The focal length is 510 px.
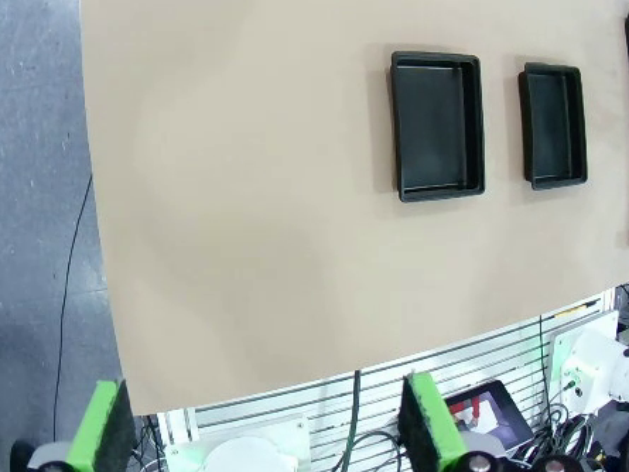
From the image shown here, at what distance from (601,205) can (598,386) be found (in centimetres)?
41.9

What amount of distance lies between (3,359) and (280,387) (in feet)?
3.614

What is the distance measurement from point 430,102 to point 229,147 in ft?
0.920

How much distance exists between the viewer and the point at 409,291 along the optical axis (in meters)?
0.691

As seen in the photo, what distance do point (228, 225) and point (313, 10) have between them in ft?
0.918

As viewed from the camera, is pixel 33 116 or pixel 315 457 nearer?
pixel 315 457

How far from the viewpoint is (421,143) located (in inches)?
26.10

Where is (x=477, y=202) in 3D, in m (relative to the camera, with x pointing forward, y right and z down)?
(0.714, 0.236, -0.047)

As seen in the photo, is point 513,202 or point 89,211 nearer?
point 513,202

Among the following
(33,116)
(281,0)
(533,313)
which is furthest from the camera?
(33,116)

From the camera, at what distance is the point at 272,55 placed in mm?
569

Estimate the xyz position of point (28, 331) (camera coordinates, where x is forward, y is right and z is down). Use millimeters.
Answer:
(1304, -825, 283)

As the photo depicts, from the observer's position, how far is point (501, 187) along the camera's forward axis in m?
0.728

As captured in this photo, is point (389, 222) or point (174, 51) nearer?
point (174, 51)

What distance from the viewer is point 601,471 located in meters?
1.173

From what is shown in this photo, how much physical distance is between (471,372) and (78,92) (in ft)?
3.949

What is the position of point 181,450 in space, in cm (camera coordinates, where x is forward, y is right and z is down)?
(73.8, -20.4, 34.0)

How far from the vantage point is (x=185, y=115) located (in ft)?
1.778

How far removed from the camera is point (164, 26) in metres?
0.517

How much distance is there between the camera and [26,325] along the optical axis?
130.0cm

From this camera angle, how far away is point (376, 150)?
2.096 ft

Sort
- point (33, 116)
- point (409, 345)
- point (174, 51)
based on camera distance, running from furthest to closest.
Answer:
point (33, 116) > point (409, 345) > point (174, 51)

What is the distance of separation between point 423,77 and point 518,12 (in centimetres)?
22.6
